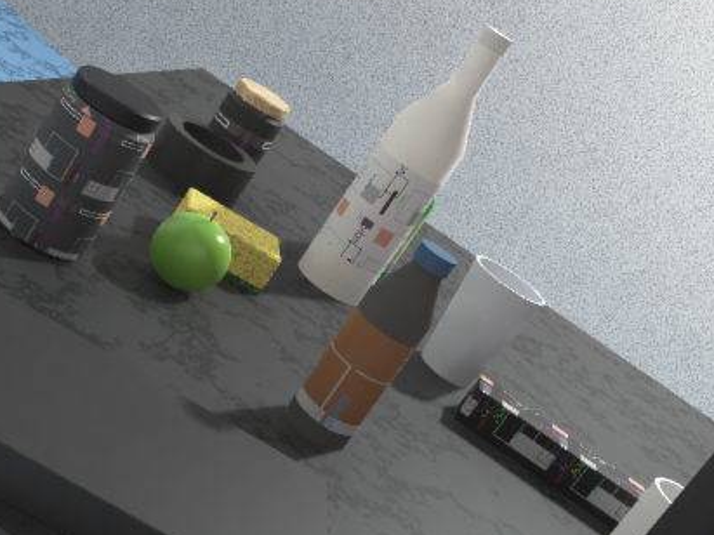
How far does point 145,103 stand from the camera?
921 millimetres

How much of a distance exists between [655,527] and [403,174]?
0.429 meters

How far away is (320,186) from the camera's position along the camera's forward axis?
1.655m

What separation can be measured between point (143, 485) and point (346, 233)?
0.614 metres

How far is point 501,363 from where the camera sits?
1424 mm

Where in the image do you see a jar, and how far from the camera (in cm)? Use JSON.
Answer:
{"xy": [79, 164], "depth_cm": 89.0}

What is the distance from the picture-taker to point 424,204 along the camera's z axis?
4.105ft

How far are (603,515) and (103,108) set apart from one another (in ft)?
1.933

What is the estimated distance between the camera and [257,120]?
1.359 m

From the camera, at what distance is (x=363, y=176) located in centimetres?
125.0

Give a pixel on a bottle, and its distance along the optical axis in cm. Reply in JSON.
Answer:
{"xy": [400, 179], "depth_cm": 122.9}

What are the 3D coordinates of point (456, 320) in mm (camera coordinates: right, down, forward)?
(95, 51, 1240)

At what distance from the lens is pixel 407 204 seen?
48.76 inches

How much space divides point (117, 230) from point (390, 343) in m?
0.290

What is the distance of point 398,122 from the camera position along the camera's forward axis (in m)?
1.236

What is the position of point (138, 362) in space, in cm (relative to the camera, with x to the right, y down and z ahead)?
(-15.1, 6.6, 86.3)
